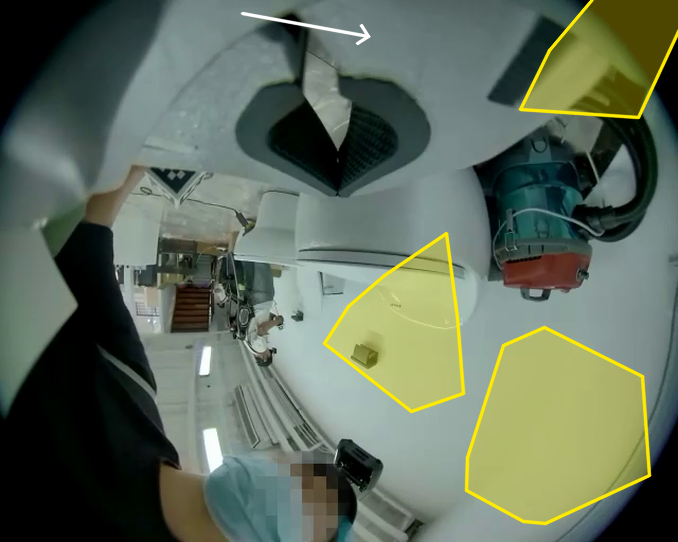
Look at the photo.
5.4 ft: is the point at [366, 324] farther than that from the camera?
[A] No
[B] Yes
A
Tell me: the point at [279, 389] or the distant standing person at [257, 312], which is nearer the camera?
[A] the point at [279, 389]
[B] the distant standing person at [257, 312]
B
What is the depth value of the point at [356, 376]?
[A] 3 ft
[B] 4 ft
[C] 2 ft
B
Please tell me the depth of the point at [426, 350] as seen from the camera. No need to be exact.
3 ft.
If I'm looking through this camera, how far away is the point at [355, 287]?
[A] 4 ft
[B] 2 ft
A
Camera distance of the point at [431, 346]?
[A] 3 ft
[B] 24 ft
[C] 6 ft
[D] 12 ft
A
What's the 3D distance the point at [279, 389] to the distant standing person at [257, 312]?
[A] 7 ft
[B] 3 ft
A
